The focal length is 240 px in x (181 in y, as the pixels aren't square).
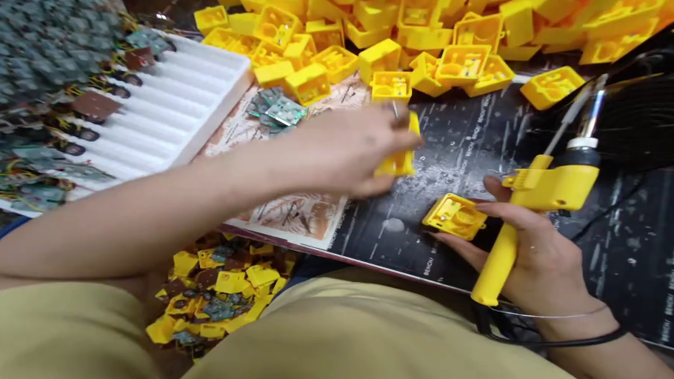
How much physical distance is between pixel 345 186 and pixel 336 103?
7.80 inches

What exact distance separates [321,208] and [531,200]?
183 mm

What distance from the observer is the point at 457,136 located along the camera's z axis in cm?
26.9

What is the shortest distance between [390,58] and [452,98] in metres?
0.10

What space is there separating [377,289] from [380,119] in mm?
255

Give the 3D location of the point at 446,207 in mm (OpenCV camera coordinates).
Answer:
(105, 23, 222)

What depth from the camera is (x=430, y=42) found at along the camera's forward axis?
0.843 feet

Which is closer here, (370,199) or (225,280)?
(370,199)

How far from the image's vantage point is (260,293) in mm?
439

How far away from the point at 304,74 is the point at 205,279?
0.46 metres

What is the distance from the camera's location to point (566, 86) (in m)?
0.25

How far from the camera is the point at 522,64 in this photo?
28.7 cm

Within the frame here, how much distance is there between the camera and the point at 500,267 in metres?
0.17

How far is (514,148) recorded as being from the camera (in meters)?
0.26

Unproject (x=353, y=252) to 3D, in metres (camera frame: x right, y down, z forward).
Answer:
(0.017, 0.088, 0.241)

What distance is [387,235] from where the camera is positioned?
24.3 cm

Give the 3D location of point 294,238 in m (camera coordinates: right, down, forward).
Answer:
(-0.045, 0.071, 0.254)

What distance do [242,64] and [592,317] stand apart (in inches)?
18.62

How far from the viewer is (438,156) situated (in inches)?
10.44
